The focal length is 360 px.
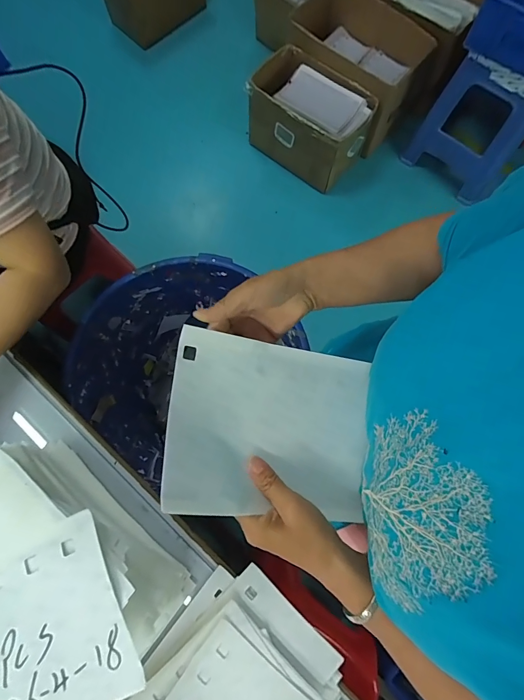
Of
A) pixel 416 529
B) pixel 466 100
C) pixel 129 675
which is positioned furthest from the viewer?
pixel 466 100

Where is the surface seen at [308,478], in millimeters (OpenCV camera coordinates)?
(47, 130, 365)

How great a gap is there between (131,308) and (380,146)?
1.258m

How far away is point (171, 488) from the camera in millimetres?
296

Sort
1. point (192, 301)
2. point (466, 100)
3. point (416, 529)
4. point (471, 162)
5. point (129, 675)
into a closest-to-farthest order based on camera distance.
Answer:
point (416, 529)
point (129, 675)
point (192, 301)
point (466, 100)
point (471, 162)

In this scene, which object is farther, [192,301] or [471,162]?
[471,162]

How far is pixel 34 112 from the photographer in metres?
1.349

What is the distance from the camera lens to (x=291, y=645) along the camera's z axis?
0.469 m

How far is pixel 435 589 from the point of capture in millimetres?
234

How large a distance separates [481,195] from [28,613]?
1.833m

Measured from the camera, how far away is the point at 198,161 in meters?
1.663

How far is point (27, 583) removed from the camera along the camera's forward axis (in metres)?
0.349

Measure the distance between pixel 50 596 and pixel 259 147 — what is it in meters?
1.642

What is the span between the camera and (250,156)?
1.578 metres

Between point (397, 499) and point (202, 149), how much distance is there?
174.7cm

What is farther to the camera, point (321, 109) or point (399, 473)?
point (321, 109)

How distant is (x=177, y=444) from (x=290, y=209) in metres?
1.438

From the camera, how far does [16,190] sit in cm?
53.1

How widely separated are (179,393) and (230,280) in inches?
22.46

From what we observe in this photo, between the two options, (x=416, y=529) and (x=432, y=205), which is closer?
(x=416, y=529)

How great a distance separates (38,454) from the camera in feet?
1.559

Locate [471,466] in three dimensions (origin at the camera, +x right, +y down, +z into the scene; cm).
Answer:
(13.6, 7.5, 23.4)

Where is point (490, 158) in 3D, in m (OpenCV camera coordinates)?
(0.924, -0.773, 1.459)
